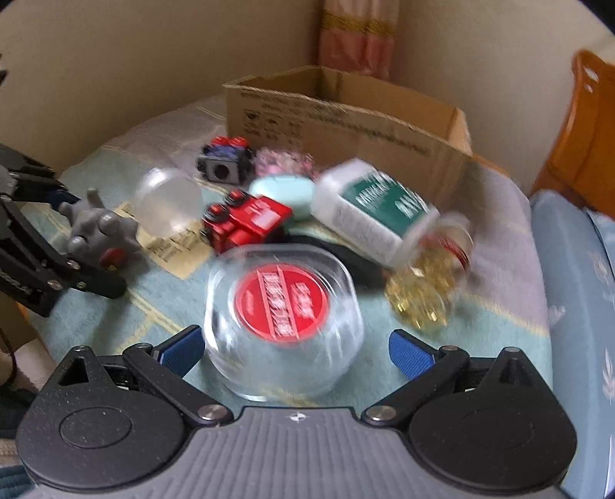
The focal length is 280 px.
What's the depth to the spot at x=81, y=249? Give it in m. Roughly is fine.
Roughly 0.15 metres.
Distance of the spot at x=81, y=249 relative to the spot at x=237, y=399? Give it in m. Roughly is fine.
Roughly 0.14 metres in a straight line.
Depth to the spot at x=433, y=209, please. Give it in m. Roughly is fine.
Looks like 0.20 metres.
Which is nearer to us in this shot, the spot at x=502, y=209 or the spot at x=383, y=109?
The spot at x=502, y=209 is closer.
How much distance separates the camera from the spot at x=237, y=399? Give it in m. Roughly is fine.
I'd say 0.14 metres.
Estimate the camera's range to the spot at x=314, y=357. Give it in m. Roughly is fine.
That's 0.12 metres.
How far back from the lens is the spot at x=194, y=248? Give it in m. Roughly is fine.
The camera is 0.20 metres from the spot at x=194, y=248.
